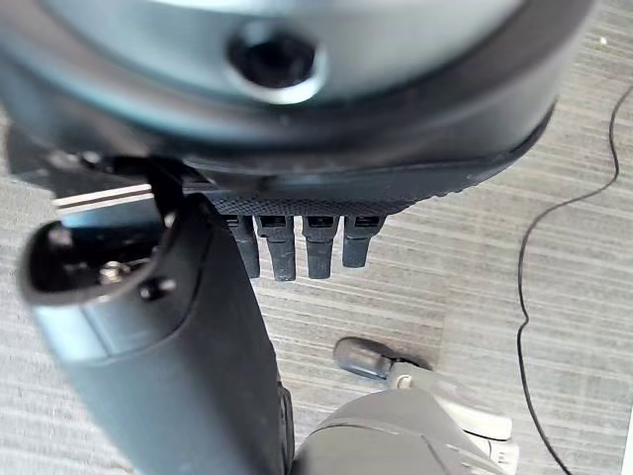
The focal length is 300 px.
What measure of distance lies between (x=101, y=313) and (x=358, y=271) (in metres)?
0.628

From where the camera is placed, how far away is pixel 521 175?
2.216 ft

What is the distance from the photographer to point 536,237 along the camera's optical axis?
2.205ft

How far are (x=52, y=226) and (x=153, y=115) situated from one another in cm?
2.7

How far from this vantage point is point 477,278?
2.185 feet

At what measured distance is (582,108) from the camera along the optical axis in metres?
0.686

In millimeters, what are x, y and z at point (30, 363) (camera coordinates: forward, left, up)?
(666, 643, -261)

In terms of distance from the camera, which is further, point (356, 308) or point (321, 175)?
point (356, 308)

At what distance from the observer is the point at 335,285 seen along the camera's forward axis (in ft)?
2.154

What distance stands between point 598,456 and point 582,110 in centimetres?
80.6

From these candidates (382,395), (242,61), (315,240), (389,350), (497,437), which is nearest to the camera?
(242,61)

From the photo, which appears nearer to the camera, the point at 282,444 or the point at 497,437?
the point at 282,444

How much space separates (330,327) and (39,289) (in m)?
0.641

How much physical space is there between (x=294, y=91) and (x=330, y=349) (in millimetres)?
662

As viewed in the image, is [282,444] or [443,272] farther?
[443,272]

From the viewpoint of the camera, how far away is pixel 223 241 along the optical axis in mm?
66

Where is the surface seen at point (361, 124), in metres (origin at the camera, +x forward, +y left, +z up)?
(0.053, -0.008, 0.022)

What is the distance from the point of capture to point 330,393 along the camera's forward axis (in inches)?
26.20

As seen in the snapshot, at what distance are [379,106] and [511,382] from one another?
814mm

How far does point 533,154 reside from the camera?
67.8cm

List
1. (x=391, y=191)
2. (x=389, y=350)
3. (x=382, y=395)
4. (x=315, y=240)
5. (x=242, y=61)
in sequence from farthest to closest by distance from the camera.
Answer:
(x=389, y=350) → (x=382, y=395) → (x=315, y=240) → (x=391, y=191) → (x=242, y=61)

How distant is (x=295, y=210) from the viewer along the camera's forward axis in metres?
0.086

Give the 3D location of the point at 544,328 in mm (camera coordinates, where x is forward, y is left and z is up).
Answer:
(668, -512, -180)
